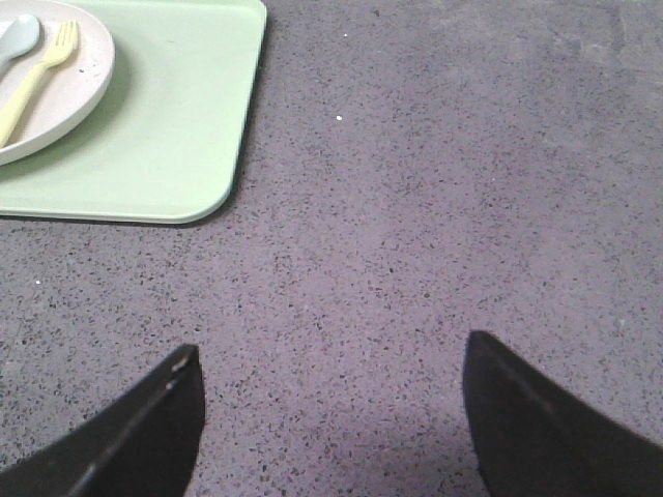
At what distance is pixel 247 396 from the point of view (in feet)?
0.89

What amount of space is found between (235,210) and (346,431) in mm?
160

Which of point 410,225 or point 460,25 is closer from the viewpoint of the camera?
point 410,225

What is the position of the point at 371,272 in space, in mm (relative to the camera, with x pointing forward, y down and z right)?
(316, 23, 27)

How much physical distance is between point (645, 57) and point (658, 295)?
0.25m

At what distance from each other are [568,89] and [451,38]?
11.1 cm

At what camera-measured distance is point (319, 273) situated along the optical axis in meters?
0.32

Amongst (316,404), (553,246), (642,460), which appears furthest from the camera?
(553,246)

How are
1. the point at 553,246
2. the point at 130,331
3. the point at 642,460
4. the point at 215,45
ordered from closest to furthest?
the point at 642,460 → the point at 130,331 → the point at 553,246 → the point at 215,45

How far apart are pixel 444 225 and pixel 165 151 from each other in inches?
8.10

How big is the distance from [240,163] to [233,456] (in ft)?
0.66

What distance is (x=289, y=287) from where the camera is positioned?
1.016 feet

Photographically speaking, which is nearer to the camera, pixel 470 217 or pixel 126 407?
pixel 126 407

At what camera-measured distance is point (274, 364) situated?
28.1 centimetres

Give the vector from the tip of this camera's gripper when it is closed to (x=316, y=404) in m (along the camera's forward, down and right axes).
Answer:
(0.152, 0.056, -0.009)

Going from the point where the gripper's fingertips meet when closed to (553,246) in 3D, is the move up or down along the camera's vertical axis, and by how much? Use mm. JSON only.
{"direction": "up", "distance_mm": 25}

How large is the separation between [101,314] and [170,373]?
0.742 ft

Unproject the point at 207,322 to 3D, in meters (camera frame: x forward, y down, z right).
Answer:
(0.296, 0.050, -0.070)

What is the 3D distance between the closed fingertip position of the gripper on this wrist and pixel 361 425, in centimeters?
16.1

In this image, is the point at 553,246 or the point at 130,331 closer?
the point at 130,331

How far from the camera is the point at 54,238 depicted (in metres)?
0.33

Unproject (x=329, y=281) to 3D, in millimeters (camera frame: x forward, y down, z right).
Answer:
(312, 27, 1)

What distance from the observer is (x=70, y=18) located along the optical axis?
43.9cm

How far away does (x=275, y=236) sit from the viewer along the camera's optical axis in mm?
331

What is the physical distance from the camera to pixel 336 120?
396 mm

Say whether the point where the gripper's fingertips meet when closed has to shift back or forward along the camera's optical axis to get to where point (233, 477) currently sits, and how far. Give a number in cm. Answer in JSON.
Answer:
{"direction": "forward", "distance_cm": 13.2}

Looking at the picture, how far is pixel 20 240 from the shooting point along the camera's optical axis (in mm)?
328
